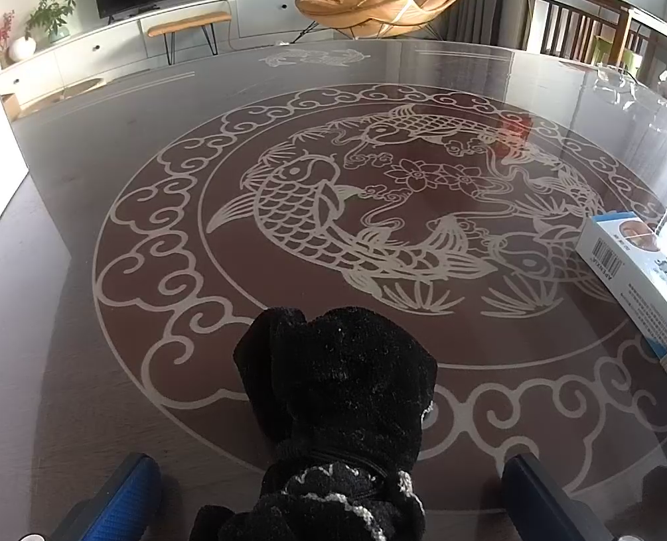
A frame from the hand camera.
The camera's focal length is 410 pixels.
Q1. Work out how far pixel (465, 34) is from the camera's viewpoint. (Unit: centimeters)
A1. 221.8 centimetres.

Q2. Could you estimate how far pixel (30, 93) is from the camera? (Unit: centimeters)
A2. 197.6 centimetres.

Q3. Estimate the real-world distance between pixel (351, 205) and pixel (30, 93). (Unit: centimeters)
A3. 292.8 centimetres.

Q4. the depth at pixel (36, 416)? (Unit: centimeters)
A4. 11.7 centimetres.

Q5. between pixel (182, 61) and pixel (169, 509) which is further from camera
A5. Pixel (182, 61).

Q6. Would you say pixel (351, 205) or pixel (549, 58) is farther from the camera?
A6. Pixel (549, 58).

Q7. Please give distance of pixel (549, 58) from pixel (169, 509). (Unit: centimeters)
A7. 70.8 centimetres.

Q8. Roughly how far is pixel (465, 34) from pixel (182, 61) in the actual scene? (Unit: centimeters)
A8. 174.9 centimetres.

